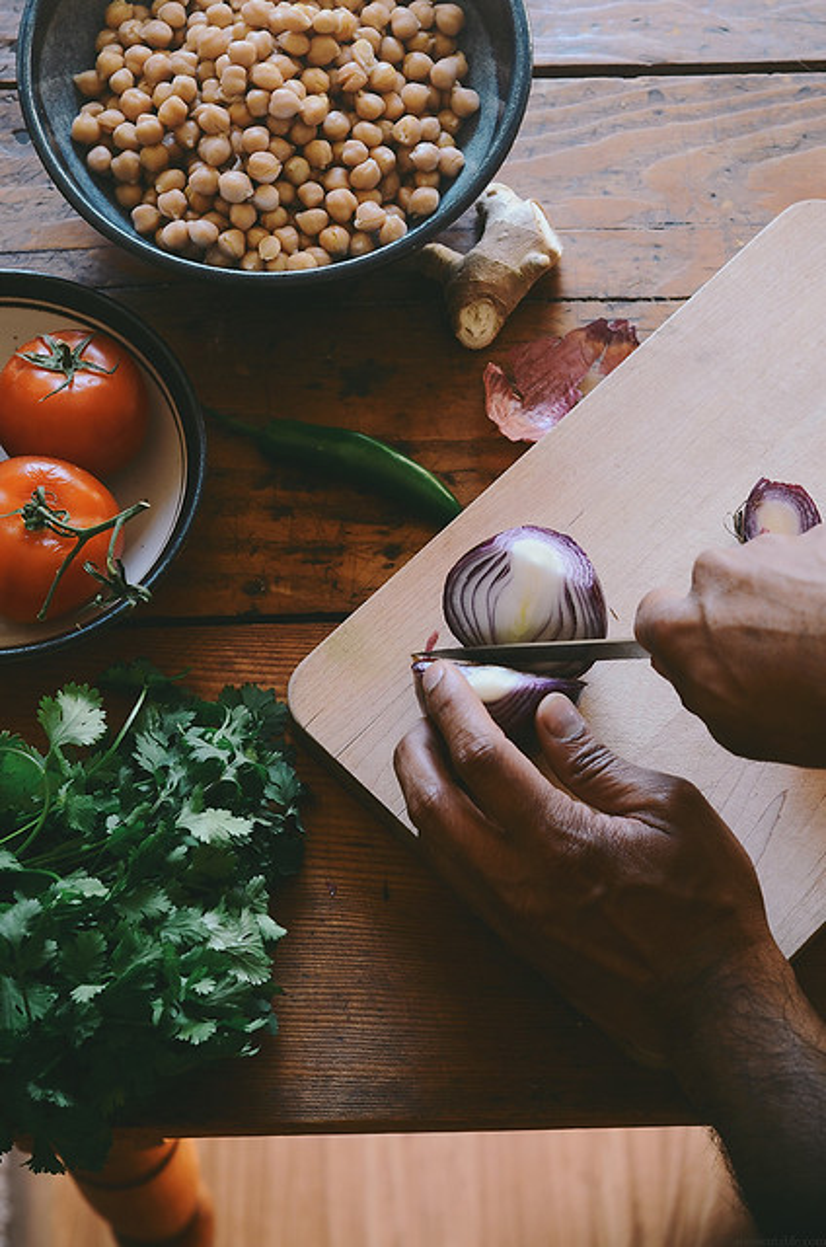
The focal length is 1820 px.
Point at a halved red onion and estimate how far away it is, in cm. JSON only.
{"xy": [511, 694], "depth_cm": 73.2}
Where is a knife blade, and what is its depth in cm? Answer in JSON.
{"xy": [540, 653], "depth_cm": 73.5}
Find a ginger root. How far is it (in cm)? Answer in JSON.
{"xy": [493, 264], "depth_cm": 82.0}
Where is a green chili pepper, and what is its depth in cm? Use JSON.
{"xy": [351, 460], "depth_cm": 80.6}
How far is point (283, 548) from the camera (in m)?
0.814
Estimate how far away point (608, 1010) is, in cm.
71.5
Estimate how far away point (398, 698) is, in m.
0.767
